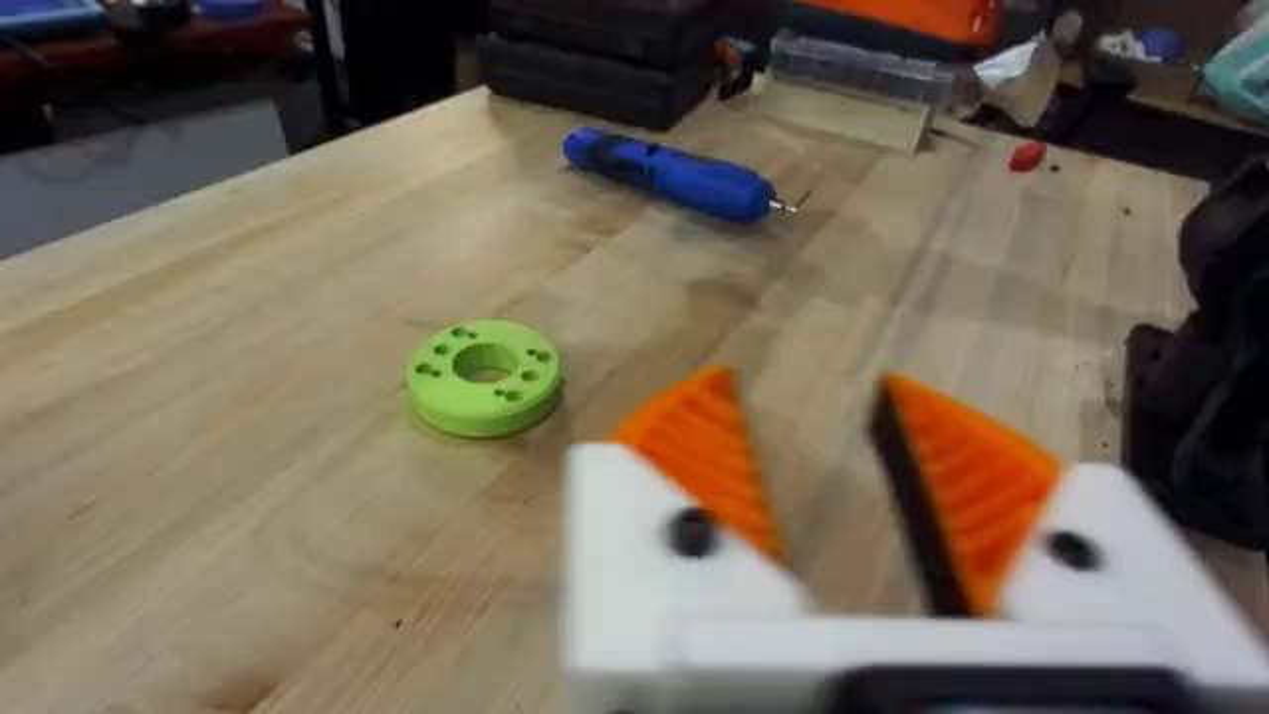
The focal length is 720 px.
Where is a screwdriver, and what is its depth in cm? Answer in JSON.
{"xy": [716, 187], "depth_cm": 60.8}
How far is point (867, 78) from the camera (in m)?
0.77
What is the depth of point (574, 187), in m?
0.67
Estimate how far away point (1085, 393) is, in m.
0.47
